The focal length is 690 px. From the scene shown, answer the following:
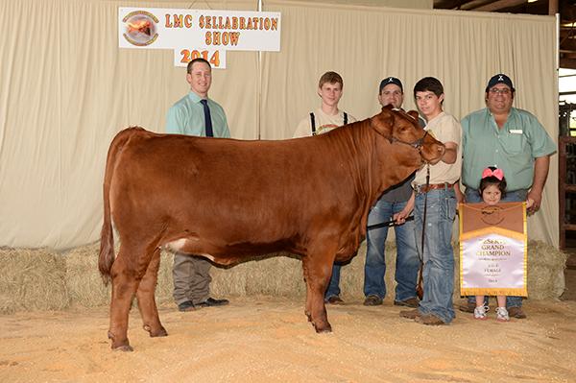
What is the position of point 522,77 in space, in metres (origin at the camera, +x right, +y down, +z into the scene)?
(2.39, -1.16, 7.08)

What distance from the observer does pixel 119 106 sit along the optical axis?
646cm

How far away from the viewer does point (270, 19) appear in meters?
6.51

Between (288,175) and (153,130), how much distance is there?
90.7 inches

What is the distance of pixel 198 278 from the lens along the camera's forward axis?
5742 millimetres

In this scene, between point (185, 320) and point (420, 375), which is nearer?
point (420, 375)

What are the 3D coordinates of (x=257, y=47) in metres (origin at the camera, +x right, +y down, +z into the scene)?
(-0.28, -1.35, 6.53)

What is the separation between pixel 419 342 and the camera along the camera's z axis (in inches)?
178

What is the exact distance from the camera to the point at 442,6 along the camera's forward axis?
13289 millimetres

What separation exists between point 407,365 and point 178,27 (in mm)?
3819

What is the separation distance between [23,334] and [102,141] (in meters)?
2.22

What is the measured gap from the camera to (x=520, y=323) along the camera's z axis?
5.23 m

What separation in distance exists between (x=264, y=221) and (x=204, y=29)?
259 cm

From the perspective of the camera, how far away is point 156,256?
4.55m

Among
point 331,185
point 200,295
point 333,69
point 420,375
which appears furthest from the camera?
point 333,69

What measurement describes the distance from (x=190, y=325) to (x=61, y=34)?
3072 millimetres

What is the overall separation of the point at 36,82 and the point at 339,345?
3779 mm

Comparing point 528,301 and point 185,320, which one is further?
point 528,301

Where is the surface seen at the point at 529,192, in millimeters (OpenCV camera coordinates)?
(2049, 8, 5898)

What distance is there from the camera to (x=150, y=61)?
21.2ft

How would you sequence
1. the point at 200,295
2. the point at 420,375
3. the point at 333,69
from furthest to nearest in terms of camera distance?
1. the point at 333,69
2. the point at 200,295
3. the point at 420,375

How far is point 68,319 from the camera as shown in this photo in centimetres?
539

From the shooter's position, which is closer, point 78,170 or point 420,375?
point 420,375
